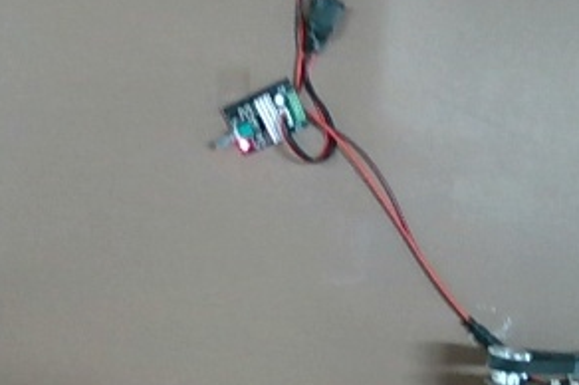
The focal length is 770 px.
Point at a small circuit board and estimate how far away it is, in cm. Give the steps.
Pixel: (268, 114)
Edges: (215, 142), (300, 103)
Apparent span = √((300 - 215)² + (142 - 103)²) = 94 px
Actual span ≈ 6.3 cm
Depth = focal length × actual span / apparent span = 770 × 6.3 / 94 = 51.6 cm
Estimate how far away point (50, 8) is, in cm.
50.6
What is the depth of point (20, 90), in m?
0.51
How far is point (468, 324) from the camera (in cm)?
55.8
